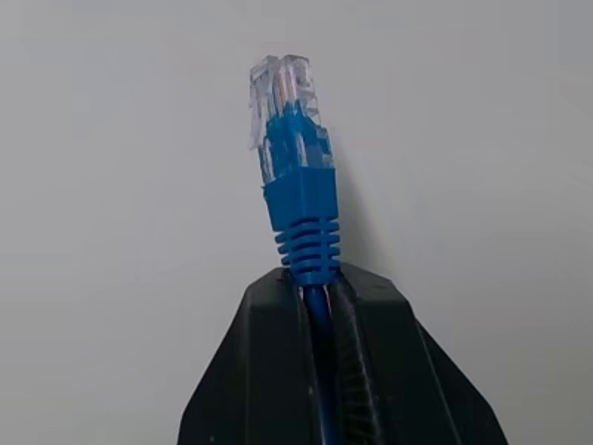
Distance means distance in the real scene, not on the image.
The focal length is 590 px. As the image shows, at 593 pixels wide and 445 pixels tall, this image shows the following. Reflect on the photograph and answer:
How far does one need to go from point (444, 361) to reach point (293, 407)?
0.024m

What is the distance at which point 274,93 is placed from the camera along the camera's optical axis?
10.2 cm

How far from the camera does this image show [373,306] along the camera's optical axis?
2.95 inches

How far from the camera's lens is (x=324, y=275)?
0.089 metres

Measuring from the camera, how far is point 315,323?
0.088 meters

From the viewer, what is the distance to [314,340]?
0.091 m

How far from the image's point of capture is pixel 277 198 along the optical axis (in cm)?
9.6

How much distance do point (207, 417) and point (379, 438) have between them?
0.019 metres

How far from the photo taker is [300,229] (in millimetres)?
92

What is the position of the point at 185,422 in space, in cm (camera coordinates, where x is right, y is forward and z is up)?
(-1.3, 6.6, -2.3)

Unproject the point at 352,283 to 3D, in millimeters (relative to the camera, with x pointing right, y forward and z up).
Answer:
(8, 85, -9)

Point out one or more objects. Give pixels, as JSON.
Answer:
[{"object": "blue cable", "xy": [295, 172]}]

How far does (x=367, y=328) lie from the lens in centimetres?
7.2
